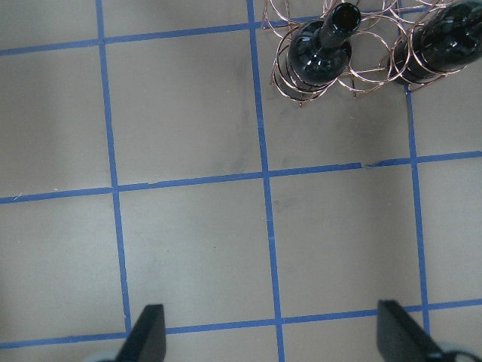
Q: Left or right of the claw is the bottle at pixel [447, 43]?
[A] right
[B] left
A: A
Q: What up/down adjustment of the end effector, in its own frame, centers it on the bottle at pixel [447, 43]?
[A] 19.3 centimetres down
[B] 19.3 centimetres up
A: B
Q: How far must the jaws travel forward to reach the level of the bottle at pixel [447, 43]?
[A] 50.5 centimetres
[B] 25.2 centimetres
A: B
